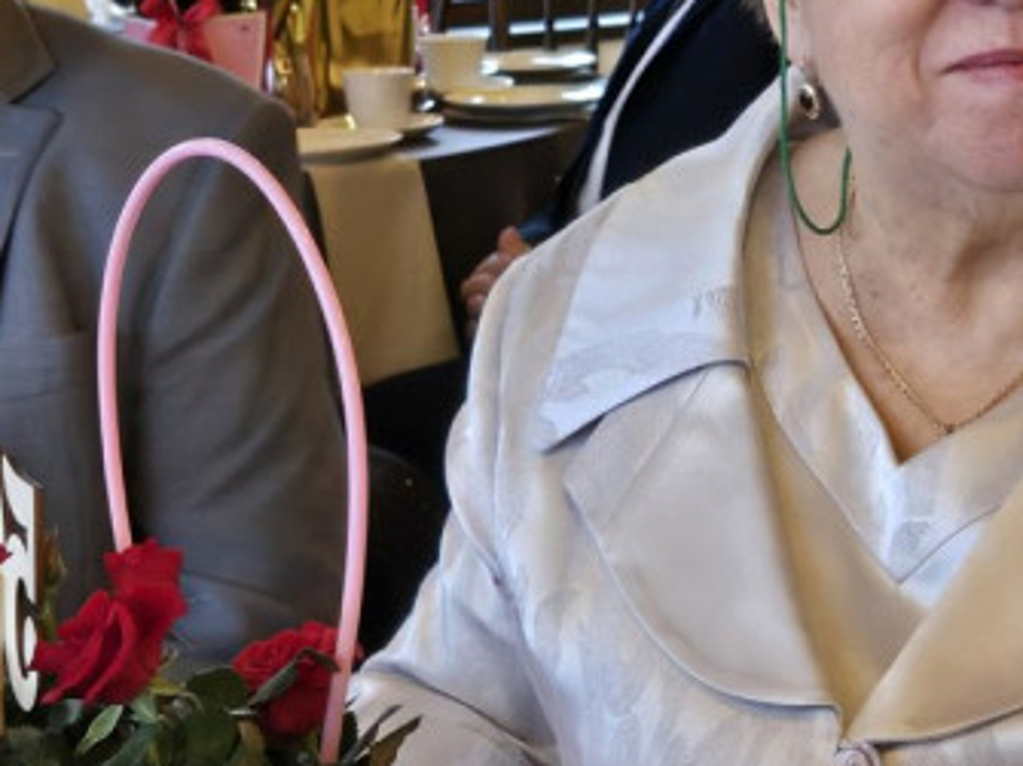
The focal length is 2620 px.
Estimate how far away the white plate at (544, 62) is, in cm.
475.2
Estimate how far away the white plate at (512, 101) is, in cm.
419.1
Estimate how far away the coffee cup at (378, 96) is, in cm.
397.5
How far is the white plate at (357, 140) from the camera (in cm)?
370.8
